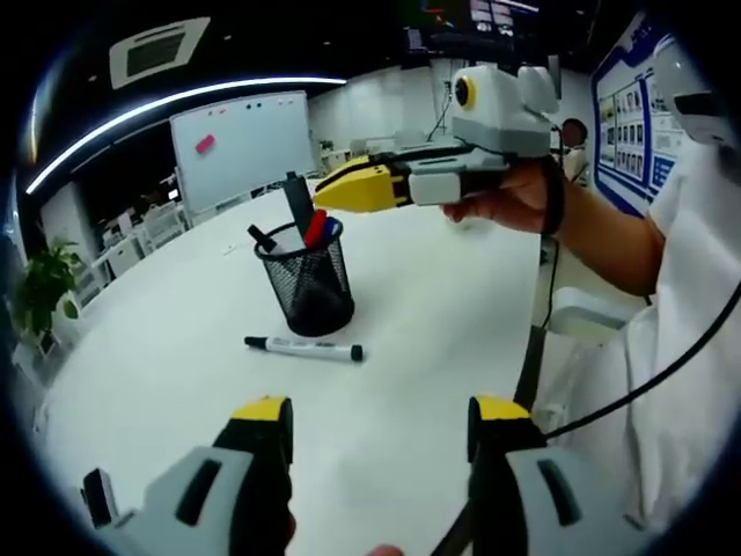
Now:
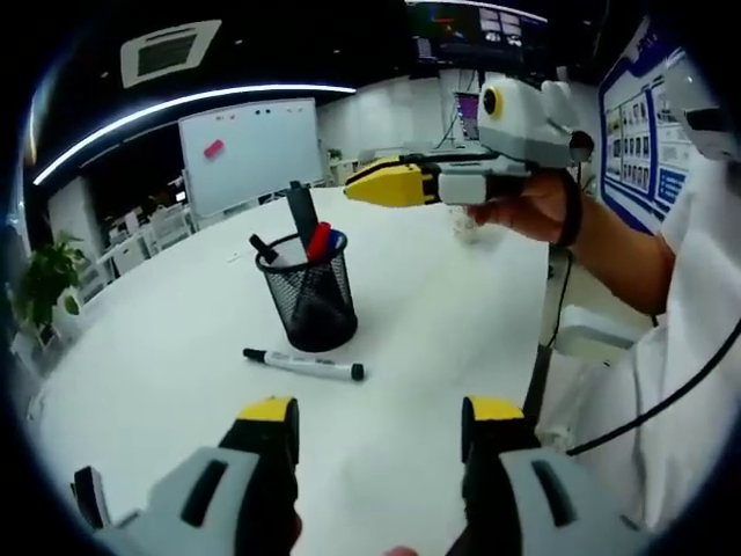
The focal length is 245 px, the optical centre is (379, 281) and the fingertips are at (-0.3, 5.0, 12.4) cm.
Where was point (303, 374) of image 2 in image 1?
[304, 358]
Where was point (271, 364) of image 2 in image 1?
[272, 350]
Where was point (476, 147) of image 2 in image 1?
[450, 140]
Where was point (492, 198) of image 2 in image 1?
[469, 194]
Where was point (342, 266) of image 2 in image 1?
[338, 252]
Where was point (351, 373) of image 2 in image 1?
[350, 354]
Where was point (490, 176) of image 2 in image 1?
[464, 173]
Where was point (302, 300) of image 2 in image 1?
[301, 286]
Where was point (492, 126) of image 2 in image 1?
[466, 117]
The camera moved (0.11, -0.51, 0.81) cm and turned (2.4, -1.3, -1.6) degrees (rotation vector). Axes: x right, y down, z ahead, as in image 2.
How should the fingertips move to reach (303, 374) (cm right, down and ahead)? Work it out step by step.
Match in image 1: (304, 358)
Lens distortion: small
Without the rotation = (304, 358) rotated by (-2.4, 1.3, 1.6) degrees = (307, 367)
Shift in y = 367 - 374 = -7 px, too small to triangulate
Depth by eye ≈ 20.9 cm
Right of the camera ≈ -7.2 cm
Down from the camera ≈ 8.7 cm
From the fingertips = (right, down, depth) - fingertips = (-7.2, 8.7, 20.9) - (-0.3, 5.0, 12.4) = (-6.9, 3.7, 8.5) cm
If I closed now, would that point be between the fingertips? no
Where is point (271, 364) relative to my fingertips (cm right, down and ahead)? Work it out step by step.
Match in image 1: (272, 350)
Lens distortion: too large to triangulate
Depth by eye ≈ 21.3 cm
Right of the camera ≈ -10.6 cm
Down from the camera ≈ 8.1 cm
From the fingertips = (right, down, depth) - fingertips = (-10.6, 8.1, 21.3) - (-0.3, 5.0, 12.4) = (-10.3, 3.1, 8.9) cm
If I closed now, would that point be between the fingertips? no
